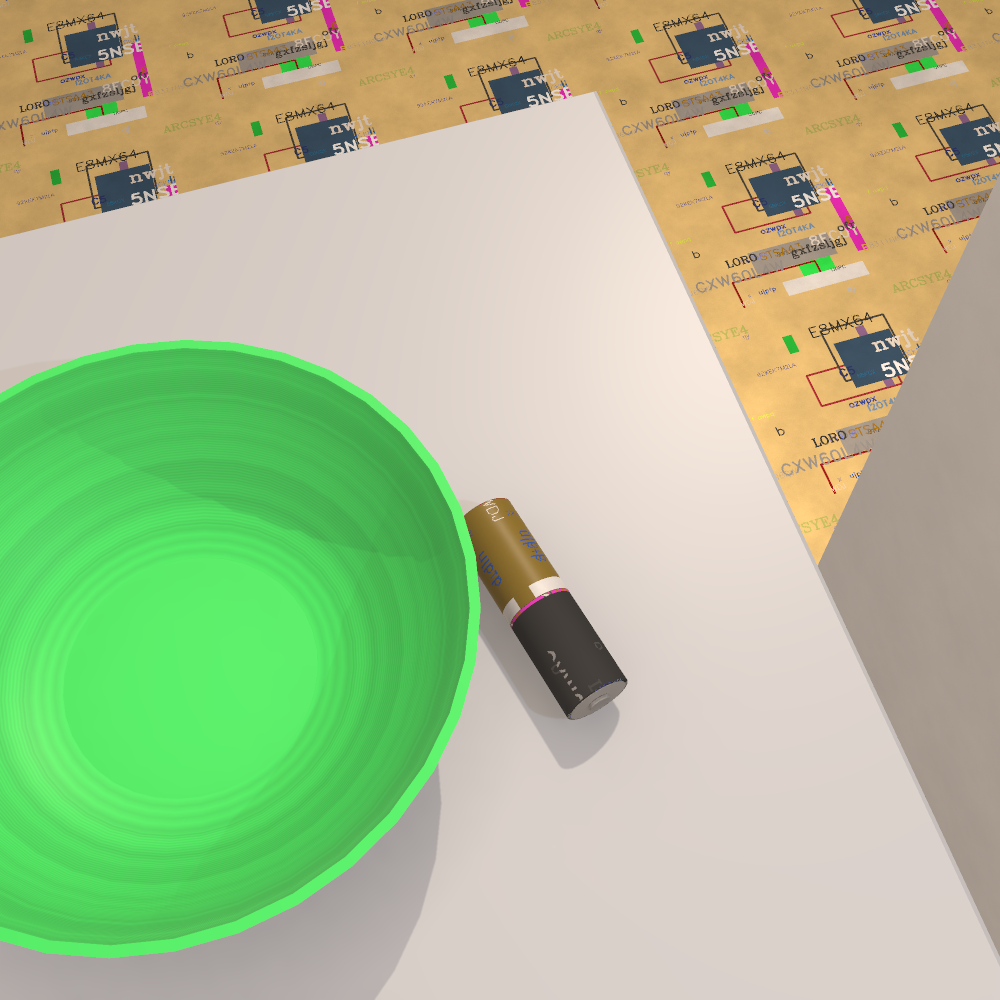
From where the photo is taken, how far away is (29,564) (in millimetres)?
409

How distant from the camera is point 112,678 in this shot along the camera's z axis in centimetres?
40.2

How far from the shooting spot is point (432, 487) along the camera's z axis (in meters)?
0.380

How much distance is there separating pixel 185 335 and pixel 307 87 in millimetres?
1390

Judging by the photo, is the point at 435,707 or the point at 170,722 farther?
the point at 170,722

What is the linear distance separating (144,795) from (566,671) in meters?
0.129

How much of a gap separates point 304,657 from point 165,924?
95 mm

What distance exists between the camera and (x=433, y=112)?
1.732 meters

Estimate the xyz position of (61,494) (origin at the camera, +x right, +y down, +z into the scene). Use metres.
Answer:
(-0.137, -0.002, 0.412)

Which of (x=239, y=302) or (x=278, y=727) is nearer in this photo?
(x=278, y=727)

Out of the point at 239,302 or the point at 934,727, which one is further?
the point at 934,727

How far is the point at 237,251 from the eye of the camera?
482mm

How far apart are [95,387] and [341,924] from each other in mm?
177

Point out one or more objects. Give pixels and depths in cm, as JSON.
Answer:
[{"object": "bowl", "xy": [213, 640], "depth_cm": 40.7}]

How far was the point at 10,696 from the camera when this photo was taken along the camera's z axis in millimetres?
395

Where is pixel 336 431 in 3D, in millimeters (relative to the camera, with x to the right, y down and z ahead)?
(-50, -21, 403)

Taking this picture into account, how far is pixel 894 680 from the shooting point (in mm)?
1002

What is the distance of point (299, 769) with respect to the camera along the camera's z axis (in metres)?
0.386
